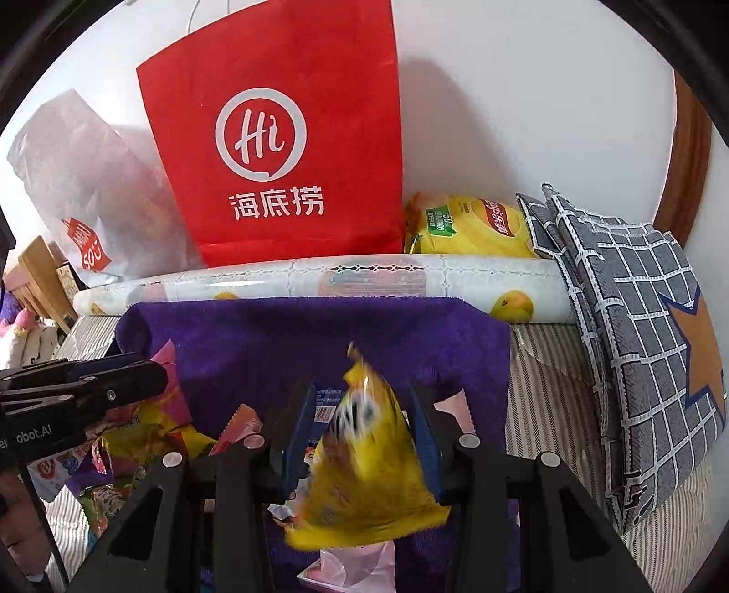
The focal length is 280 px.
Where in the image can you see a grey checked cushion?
[638, 329]

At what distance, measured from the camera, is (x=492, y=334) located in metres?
0.185

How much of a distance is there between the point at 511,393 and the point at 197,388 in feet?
0.827

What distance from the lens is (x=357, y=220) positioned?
0.228m

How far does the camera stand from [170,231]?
0.271 m

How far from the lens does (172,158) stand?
0.191m

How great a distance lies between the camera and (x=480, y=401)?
0.496ft

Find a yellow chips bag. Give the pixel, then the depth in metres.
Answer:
[474,225], 0.257 metres

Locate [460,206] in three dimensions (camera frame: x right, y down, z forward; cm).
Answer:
(11.0, -12.0, 27.5)

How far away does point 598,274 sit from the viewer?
151mm

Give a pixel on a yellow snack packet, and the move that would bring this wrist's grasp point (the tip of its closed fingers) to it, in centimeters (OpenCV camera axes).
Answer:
[369,461], offset (0.2, 1.9, -3.1)

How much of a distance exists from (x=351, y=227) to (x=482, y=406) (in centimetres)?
17.4

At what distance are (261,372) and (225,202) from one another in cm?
16.2

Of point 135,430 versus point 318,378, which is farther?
point 318,378

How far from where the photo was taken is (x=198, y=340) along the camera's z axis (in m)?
0.231

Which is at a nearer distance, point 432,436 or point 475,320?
point 432,436

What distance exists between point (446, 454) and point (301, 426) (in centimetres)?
5.0

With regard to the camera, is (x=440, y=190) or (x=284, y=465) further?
(x=440, y=190)

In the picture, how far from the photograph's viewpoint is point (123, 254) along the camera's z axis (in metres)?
0.238

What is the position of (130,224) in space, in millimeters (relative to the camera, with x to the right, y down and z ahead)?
(-260, -105, 226)
